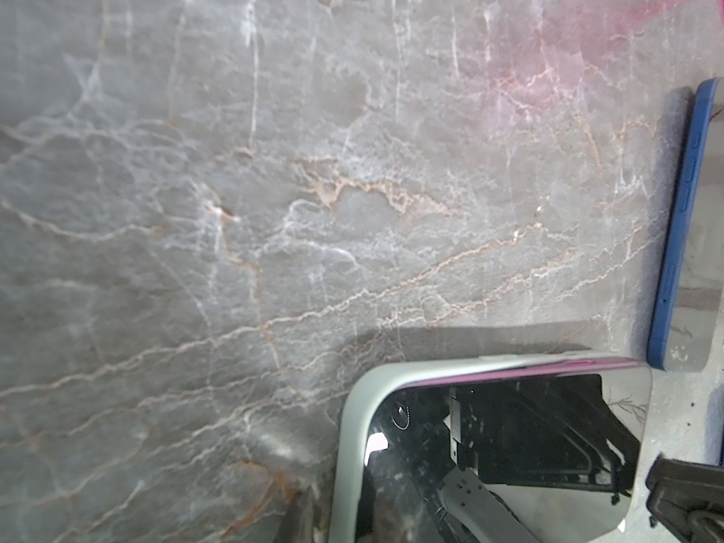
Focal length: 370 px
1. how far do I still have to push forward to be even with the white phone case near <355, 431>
The white phone case near <355, 431>: 1.0cm.
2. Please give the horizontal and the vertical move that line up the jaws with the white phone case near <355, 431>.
Roughly 0.5cm right and 1.5cm up.
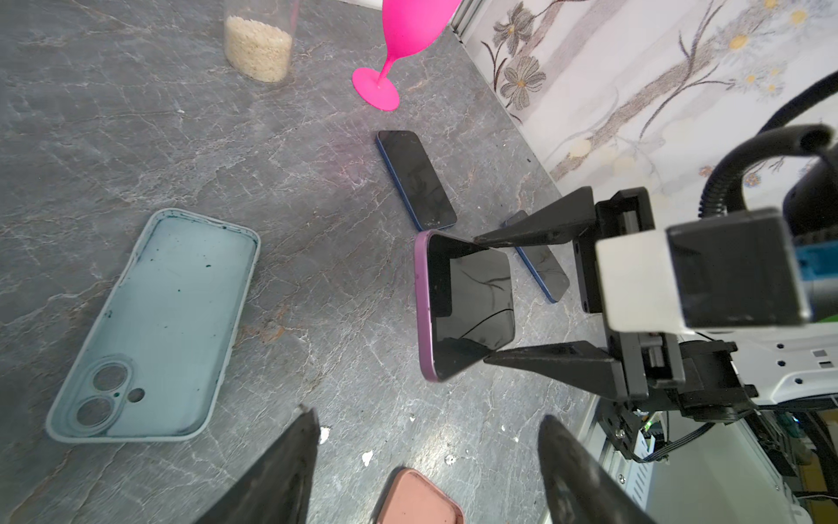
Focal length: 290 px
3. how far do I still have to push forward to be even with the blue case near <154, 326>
The blue case: 10.3cm.
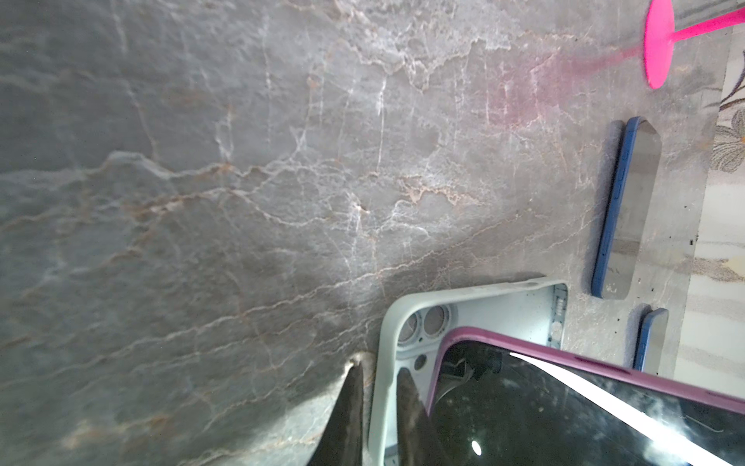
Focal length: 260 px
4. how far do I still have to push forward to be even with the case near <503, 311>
The case near <503, 311>: 5.3cm.
